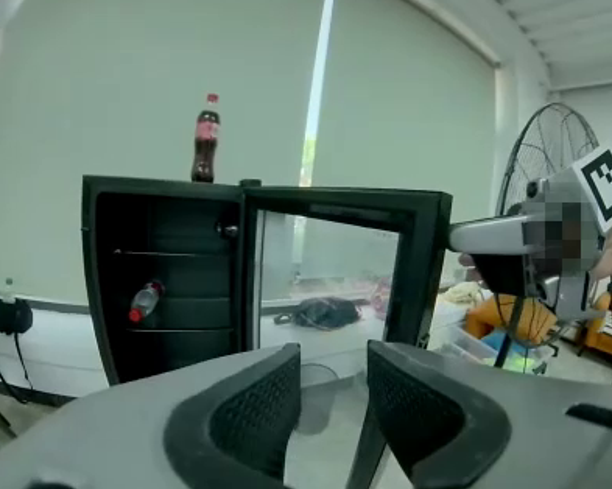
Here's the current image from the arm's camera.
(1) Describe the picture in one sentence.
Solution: A gripper faces a small black fridge with its glass door open, with a bottle of dark drink on top and a clear bottle with a red cap lying inside, in a room with a large fan.
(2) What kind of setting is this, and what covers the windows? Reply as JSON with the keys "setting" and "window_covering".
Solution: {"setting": "indoor room", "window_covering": "pale roller blinds"}
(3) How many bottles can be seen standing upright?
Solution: There is one bottle standing upright.
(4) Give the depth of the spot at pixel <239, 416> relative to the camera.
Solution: 0.072m
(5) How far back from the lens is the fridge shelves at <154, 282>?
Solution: 0.719m
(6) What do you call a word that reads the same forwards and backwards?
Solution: A palindrome
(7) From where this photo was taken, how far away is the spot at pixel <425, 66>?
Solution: 1.224m
